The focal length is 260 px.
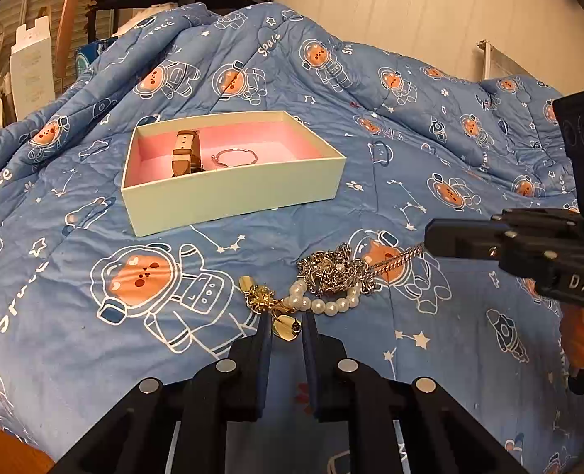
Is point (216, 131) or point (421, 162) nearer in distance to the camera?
point (216, 131)

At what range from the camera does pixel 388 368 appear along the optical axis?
13.5cm

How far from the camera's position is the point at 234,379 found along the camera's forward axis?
2.85 inches

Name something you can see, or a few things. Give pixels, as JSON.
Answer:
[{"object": "silver chain", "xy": [397, 258]}]

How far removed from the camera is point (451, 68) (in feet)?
3.110

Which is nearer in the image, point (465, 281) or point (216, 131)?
point (465, 281)

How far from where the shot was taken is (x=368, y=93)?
1.589 ft

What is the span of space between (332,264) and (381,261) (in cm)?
5.5

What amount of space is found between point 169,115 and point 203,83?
0.267 ft

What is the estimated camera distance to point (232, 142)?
1.049 ft

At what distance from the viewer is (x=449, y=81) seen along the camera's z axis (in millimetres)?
509

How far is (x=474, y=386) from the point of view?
12.6 cm

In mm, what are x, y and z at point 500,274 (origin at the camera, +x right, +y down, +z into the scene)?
(253, 40, 230)

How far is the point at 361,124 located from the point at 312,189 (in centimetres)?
32.2

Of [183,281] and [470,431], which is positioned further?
[183,281]

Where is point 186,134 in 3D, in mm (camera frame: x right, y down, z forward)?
(-98, -97, 209)

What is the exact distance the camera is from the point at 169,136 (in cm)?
27.1

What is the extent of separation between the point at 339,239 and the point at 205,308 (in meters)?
0.127
